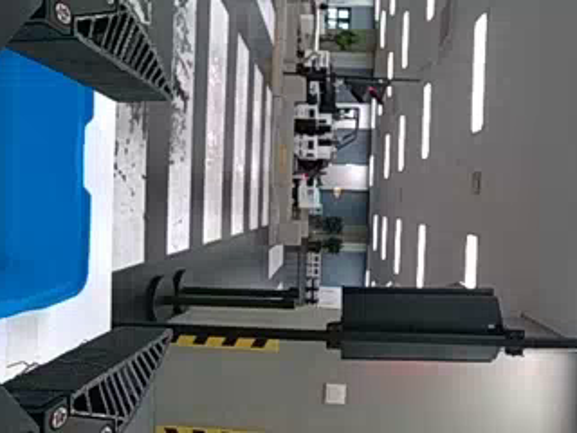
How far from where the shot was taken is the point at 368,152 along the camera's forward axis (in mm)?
12545

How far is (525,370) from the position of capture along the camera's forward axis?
7.527ft

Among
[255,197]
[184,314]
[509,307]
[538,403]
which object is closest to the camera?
[538,403]

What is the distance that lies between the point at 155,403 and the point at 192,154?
5.765 ft

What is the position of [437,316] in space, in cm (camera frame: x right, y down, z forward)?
(66.4, 44.7, 169.6)

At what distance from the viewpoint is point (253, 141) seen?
17.269ft

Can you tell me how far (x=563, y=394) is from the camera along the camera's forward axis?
7.436 ft

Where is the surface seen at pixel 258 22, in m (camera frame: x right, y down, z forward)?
(-0.394, -2.624, 5.279)

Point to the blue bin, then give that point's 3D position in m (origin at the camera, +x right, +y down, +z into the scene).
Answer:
(36,190), at (-0.280, -0.029, 0.453)

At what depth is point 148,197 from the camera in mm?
2416

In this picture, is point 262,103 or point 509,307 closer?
point 509,307

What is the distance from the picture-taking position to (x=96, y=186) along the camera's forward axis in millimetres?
610

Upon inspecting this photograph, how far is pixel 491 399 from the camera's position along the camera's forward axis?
2.325m

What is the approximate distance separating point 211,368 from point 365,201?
10.688 meters

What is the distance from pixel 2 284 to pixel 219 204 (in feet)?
11.334

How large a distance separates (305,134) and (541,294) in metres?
7.378

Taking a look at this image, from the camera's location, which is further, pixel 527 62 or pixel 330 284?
pixel 330 284

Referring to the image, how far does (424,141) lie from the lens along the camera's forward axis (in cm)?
646.6
